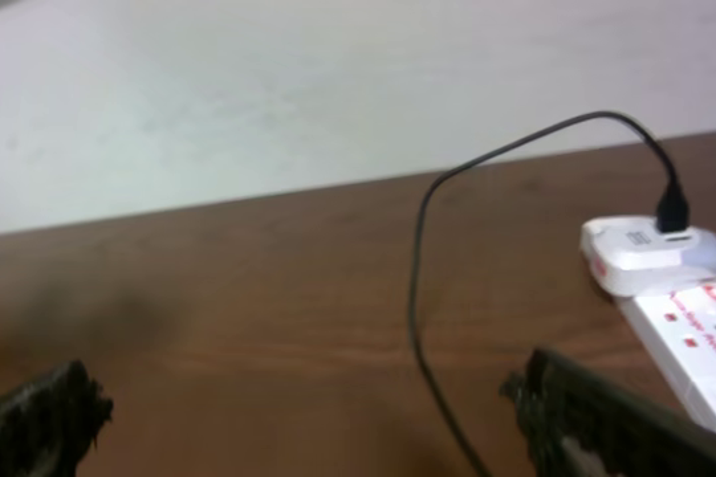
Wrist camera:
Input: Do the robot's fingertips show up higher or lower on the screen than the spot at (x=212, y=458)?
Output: higher
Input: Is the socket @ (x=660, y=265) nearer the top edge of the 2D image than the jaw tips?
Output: yes
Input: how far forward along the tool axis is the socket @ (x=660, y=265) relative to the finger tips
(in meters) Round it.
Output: 0.18
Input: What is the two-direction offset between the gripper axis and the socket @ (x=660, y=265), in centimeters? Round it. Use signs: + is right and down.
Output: +24, +7
